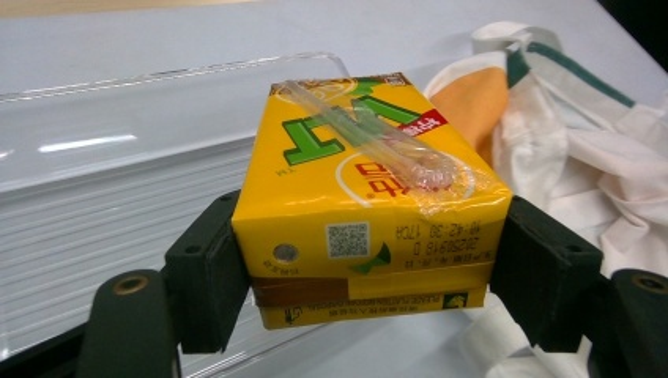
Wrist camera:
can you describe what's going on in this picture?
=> a gripper with black fingers is holding a yellow drink carton that has a straw in clear wrapping stuck to it. behind it there's a clear plastic tray with a ridged bottom on a pale surface. some crumpled white fabric with green and orange parts lies on the right.
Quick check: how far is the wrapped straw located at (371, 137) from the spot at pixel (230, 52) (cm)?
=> ~26 cm
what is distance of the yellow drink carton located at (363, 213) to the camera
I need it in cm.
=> ~8 cm
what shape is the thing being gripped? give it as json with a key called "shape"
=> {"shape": "rectangular box"}
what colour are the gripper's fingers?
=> black
